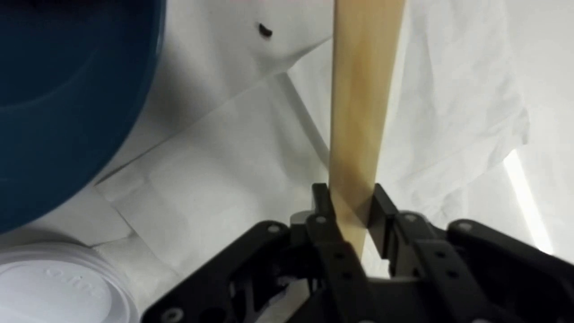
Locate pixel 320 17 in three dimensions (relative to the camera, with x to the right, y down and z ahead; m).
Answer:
(0.016, -0.071, 0.160)

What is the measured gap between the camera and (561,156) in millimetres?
221

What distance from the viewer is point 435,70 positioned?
180 mm

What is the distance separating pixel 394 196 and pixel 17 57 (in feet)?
0.679

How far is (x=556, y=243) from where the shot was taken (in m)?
0.255

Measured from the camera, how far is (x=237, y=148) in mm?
180

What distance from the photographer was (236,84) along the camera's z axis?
16.6 centimetres

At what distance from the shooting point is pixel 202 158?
179 millimetres

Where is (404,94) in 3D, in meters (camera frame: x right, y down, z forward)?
(0.064, -0.038, 0.183)

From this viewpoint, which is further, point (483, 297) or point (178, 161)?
point (178, 161)

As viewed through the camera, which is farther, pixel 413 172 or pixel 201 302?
pixel 413 172

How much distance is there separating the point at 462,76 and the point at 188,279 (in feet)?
0.574

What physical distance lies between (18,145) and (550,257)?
202 mm

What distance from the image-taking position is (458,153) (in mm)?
205

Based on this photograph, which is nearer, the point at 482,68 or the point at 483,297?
the point at 483,297

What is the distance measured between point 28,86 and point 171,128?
0.202 ft

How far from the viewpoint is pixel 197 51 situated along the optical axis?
15.7 cm

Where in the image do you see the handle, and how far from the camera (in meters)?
[363,89], 0.115 meters
